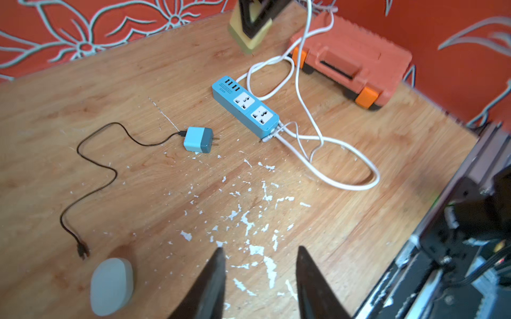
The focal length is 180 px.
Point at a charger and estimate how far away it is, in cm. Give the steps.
Pixel: (197, 139)
Edges: (185, 137), (212, 142)
Apparent size = sqrt((212 - 185)^2 + (142 - 137)^2) = 27 px
Actual size: about 4.9 cm
Depth = focal length * actual size / apparent size = 180 * 4.9 / 27 = 32.7 cm
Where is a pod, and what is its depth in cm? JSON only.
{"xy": [111, 284], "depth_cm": 22.8}
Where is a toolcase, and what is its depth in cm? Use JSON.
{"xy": [351, 55], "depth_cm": 42.8}
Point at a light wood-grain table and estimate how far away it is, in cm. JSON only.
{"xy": [138, 82], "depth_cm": 41.1}
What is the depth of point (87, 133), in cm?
34.5
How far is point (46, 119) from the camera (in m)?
0.350
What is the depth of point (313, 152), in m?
0.365
